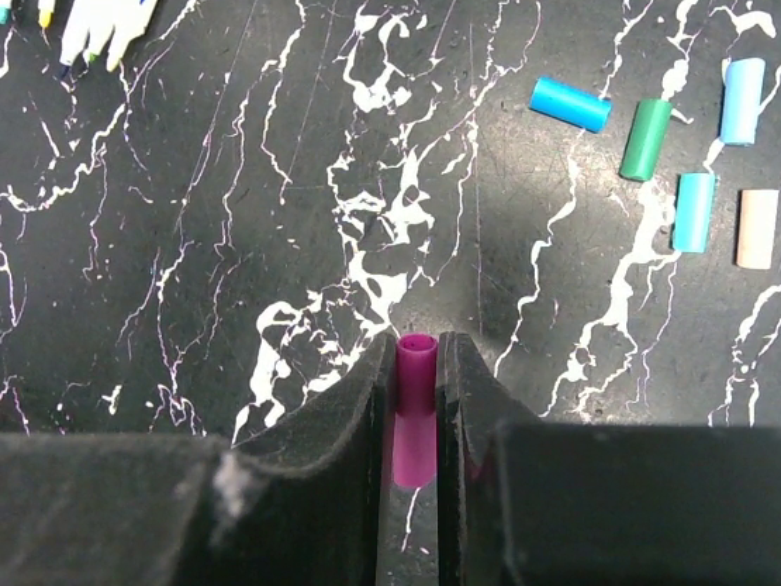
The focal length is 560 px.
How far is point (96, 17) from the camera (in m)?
0.239
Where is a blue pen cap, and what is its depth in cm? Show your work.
Position in the image: (555, 99)
Edges: (533, 91), (606, 119)
Apparent size = sqrt((606 - 533)^2 + (119 - 91)^2) = 78 px
Physical size: about 3.0 cm
Depth = focal length * physical size / apparent size = 560 * 3.0 / 78 = 21.5 cm
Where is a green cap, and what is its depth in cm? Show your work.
Position in the image: (652, 119)
Edges: (635, 179), (657, 99)
Apparent size = sqrt((657 - 635)^2 + (179 - 99)^2) = 83 px
Physical size: about 3.1 cm
Depth = focal length * physical size / apparent size = 560 * 3.1 / 83 = 20.9 cm
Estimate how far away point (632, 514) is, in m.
0.031
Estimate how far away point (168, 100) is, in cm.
24.7
